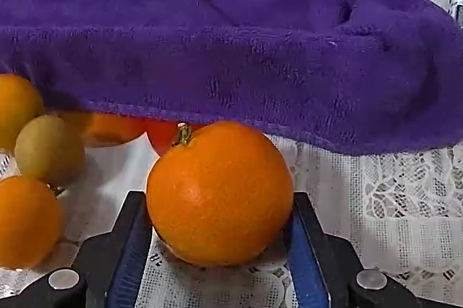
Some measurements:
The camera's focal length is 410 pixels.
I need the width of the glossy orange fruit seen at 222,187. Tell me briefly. The estimated width of the glossy orange fruit seen at 222,187 is 39 millimeters.
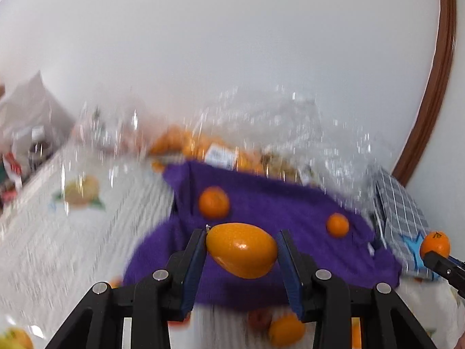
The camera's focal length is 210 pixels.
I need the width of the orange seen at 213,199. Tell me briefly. The estimated width of the orange seen at 213,199 is 41 millimeters.
